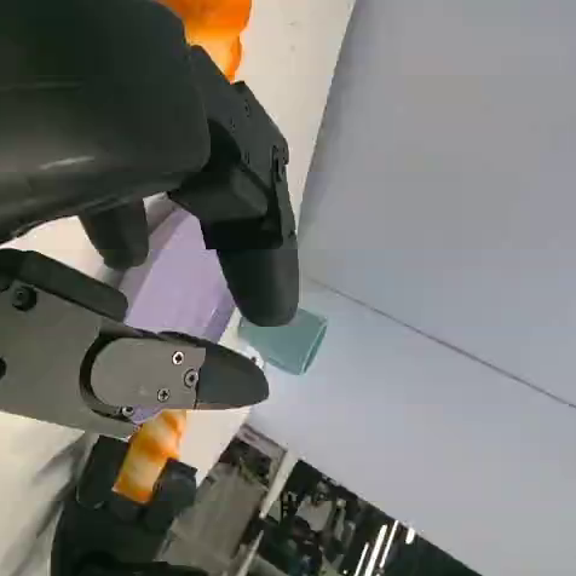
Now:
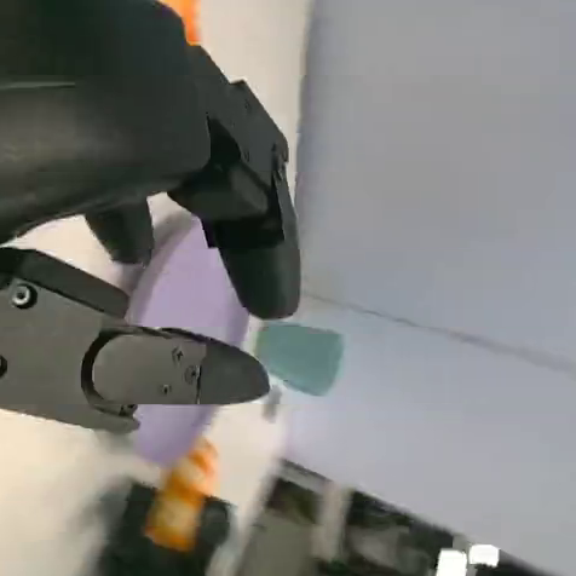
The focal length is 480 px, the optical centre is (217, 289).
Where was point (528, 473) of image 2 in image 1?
[475, 479]
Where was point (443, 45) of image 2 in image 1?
[494, 48]
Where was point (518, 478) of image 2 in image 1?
[465, 482]
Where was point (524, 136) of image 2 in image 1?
[552, 159]
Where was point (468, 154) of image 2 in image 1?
[492, 166]
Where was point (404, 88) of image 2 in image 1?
[444, 86]
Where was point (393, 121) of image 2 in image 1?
[425, 118]
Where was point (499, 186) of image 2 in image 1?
[515, 205]
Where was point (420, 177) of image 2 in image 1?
[439, 179]
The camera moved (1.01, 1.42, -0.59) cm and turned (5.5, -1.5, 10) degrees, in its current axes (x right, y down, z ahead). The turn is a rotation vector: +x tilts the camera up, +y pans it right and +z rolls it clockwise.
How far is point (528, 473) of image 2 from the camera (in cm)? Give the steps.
In image 1: (475, 479)
Lens distortion: too large to triangulate
Estimated depth ≈ 70.9 cm
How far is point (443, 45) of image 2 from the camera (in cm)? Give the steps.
In image 1: (494, 48)
Lens distortion: too large to triangulate
Estimated depth ≈ 47.6 cm
